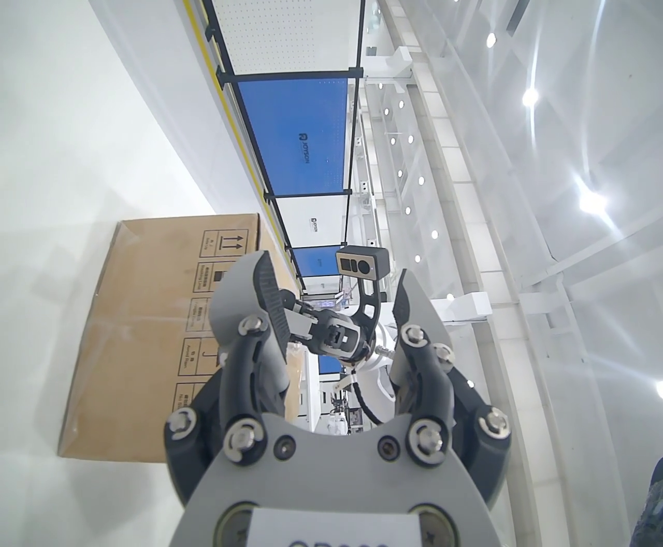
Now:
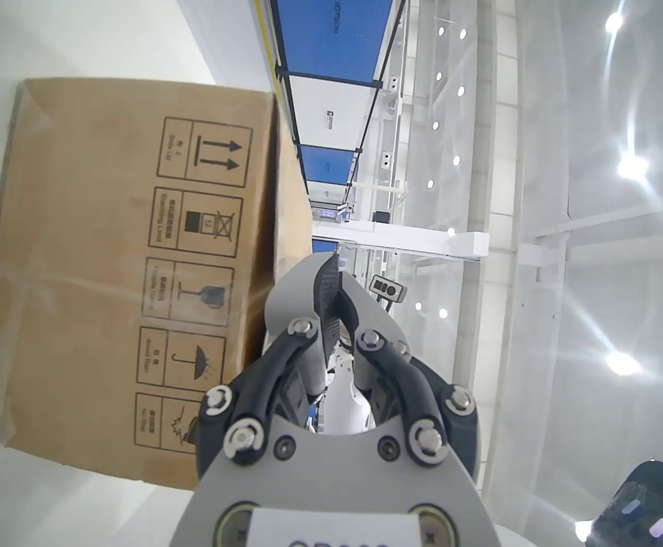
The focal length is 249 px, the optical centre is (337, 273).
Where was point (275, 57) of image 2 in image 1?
[263, 187]
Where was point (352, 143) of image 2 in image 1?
[337, 238]
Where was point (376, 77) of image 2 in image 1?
[345, 187]
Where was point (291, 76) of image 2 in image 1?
[277, 199]
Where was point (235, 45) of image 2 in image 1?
[231, 185]
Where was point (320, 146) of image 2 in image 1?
[310, 246]
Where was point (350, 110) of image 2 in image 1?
[330, 214]
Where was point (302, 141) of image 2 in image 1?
[294, 245]
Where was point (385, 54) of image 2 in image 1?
[348, 167]
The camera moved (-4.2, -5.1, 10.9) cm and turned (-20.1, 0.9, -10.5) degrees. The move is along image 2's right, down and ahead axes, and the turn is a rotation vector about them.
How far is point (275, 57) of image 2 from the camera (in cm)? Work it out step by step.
Same point in image 1: (263, 187)
Lens distortion: too large to triangulate
Estimated depth: about 240.0 cm
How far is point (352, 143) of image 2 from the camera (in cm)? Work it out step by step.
Same point in image 1: (337, 238)
Lens distortion: small
Corrected for the turn = (337, 238) rotated by (20.1, -0.9, 10.5) degrees = (349, 141)
Parallax in x = 349 - 352 = -3 px, too small to triangulate
Estimated depth: about 370.6 cm
